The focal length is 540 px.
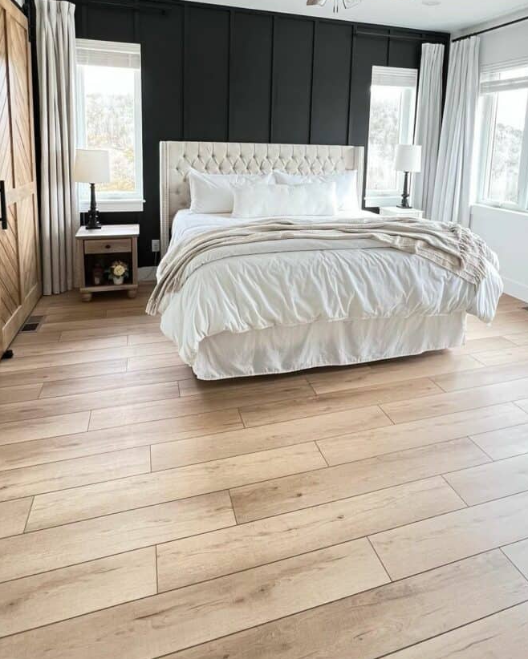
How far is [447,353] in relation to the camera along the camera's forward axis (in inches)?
150

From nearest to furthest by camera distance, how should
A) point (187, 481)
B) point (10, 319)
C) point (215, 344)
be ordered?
1. point (187, 481)
2. point (215, 344)
3. point (10, 319)

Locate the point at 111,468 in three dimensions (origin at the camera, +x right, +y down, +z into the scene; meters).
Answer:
(-0.67, 0.61, 2.40)

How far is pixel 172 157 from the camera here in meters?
5.21

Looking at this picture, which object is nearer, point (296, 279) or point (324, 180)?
point (296, 279)

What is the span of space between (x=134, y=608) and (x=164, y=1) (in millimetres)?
4986

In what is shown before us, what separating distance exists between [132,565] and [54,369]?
187 cm

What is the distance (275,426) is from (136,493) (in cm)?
82

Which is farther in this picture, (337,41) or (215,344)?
(337,41)

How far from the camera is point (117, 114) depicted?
512 cm

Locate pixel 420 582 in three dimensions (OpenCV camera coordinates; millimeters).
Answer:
(521, 840, 1793)

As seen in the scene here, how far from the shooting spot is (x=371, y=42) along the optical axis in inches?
222

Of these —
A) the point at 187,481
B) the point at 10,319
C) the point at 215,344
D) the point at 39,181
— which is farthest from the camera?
the point at 39,181

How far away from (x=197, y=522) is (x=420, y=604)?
33.1 inches

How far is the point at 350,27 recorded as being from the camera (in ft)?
18.1

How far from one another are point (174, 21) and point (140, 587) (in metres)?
4.87

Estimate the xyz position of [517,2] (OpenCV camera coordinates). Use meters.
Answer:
(2.19, -2.83, 4.58)

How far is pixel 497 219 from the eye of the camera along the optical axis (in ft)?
17.6

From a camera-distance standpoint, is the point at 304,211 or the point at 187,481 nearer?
the point at 187,481

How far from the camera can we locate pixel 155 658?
152 cm

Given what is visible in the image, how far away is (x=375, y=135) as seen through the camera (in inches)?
235

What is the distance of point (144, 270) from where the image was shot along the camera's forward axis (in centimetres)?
547

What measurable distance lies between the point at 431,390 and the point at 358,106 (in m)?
3.73
